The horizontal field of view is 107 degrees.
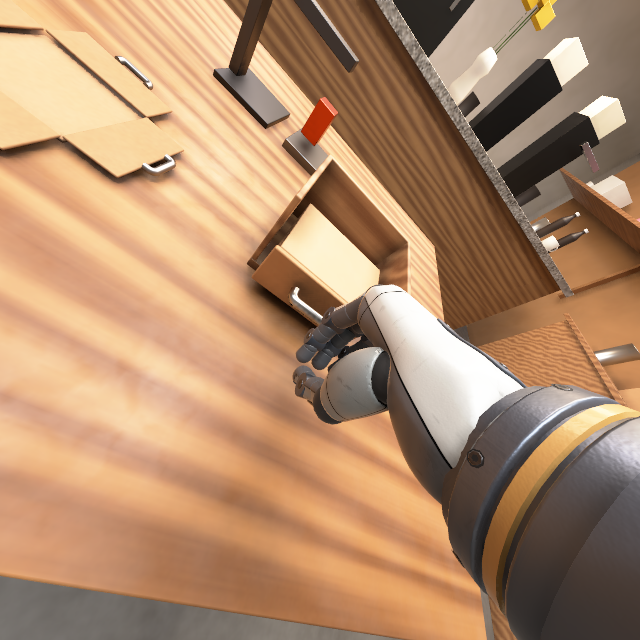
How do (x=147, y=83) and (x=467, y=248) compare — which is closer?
(x=147, y=83)

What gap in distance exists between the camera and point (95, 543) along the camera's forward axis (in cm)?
14.5

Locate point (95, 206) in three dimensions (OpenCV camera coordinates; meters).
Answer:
(-0.212, -0.107, 0.222)

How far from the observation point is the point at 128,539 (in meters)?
0.153

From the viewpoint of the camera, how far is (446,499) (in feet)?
0.208

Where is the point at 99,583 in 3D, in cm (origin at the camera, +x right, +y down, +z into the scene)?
(-13.1, 15.7, 14.0)

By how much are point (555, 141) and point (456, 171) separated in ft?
2.198

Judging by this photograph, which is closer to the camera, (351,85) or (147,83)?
(147,83)

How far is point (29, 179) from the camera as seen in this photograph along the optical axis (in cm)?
19.8

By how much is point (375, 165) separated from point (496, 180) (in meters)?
0.778

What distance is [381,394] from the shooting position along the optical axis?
0.095m

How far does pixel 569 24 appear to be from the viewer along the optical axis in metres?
2.667

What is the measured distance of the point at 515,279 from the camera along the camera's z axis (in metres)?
2.005

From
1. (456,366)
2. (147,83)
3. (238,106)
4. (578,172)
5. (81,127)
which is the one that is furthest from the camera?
(578,172)

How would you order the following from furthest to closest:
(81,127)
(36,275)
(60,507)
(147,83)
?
(147,83) > (81,127) > (36,275) > (60,507)

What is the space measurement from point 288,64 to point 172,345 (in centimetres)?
195.3

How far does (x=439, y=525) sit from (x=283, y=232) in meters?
0.481

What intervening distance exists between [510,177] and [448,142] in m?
0.664

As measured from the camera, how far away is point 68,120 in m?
0.235

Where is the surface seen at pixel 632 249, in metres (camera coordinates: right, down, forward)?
(3.052, -0.689, 2.296)

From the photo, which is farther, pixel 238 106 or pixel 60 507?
pixel 238 106

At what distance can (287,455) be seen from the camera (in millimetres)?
240

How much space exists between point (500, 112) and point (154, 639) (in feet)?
9.449
